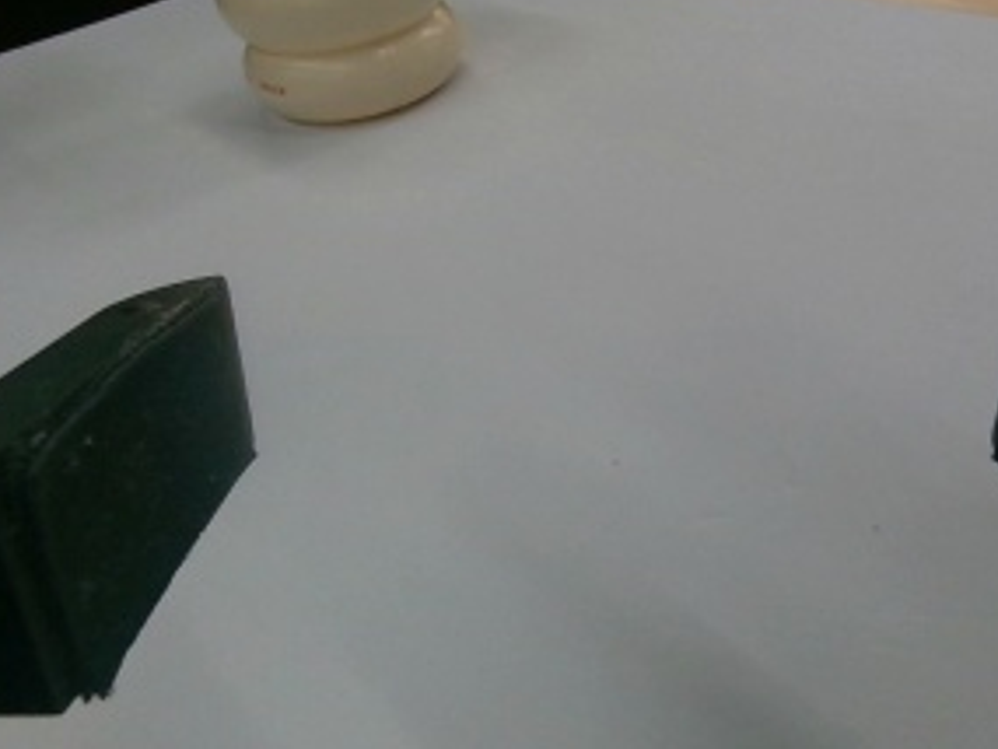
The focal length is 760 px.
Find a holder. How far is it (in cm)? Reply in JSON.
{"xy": [330, 1], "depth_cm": 30.2}
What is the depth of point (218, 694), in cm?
14.9
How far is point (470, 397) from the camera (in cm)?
20.4
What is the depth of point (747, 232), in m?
0.24
